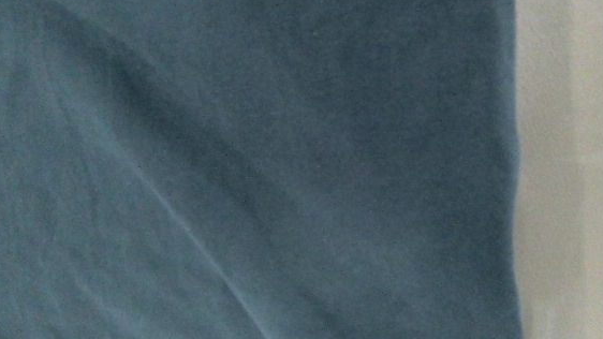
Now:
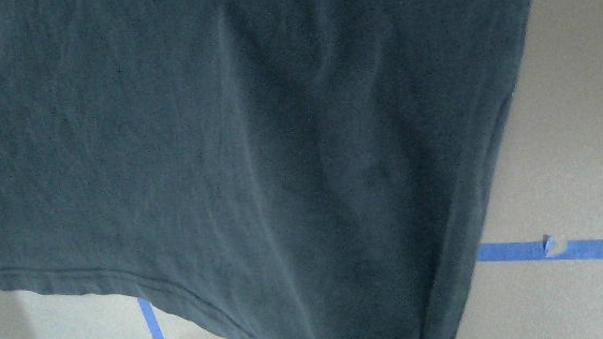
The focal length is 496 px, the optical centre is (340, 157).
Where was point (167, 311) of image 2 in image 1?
out of view
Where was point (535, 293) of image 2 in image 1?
out of view
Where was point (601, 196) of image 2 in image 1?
[559, 329]
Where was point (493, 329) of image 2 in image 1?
out of view
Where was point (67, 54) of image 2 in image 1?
out of view
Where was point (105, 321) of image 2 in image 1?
out of view
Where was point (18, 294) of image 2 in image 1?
out of view
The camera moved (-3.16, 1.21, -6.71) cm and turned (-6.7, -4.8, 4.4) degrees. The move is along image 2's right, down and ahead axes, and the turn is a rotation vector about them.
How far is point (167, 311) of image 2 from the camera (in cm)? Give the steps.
Same point in image 1: out of view, so can't triangulate
Estimated depth ≈ 32.8 cm
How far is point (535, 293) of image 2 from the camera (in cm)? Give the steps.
Same point in image 1: out of view, so can't triangulate
Estimated depth ≈ 24.5 cm
